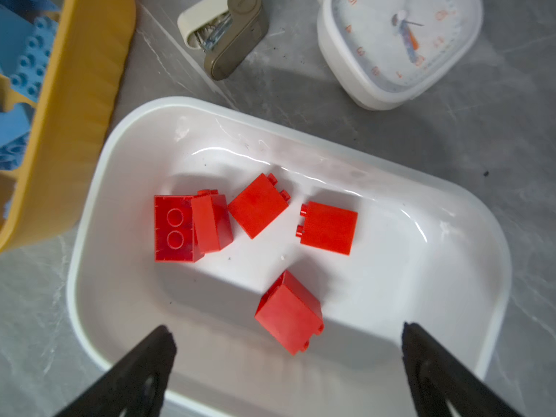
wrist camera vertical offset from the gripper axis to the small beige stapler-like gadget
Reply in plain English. Move 10.8 cm up.
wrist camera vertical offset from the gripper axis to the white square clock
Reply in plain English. Move 10.2 cm up.
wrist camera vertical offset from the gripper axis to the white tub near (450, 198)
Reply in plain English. Move 2.3 cm up.
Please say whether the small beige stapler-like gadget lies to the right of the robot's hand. no
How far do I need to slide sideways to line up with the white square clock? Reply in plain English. About 7.9 cm to the right, I think.
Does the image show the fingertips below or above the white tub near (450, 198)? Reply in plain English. The fingertips appear below the white tub near (450, 198) in the image.
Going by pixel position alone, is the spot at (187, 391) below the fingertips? Yes.
